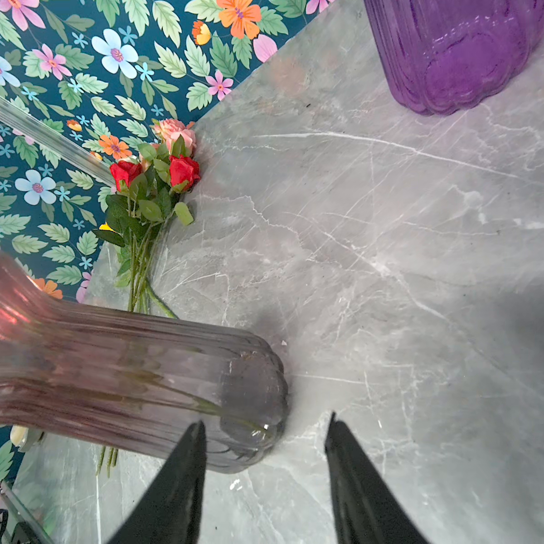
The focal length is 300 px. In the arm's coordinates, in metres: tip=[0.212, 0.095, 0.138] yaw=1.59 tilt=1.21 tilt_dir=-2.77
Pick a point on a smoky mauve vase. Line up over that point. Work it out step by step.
Smoky mauve vase: pixel (106, 376)
Spot straight below the gripper: (414, 466)
Error right in the image ~ -0.106 m
Error up in the image ~ 0.036 m
Image right, in the arm's axes = (cos(yaw), sin(yaw)) = (cos(1.59), sin(1.59)) = (-0.019, 1.000)
Image up, in the arm's axes = (-sin(yaw), cos(yaw)) = (-1.000, -0.019)
Move = error right * image right + error up * image up = -0.106 * (-0.019, 1.000) + 0.036 * (-1.000, -0.019) = (-0.034, -0.107) m
Goal = tip + move = (0.212, 0.095) + (-0.034, -0.107) = (0.178, -0.012) m
Length of the move = sqrt((-0.034)**2 + (-0.107)**2) = 0.112 m
Lined up already (within 0.02 m)? 0.112 >= 0.02, so no
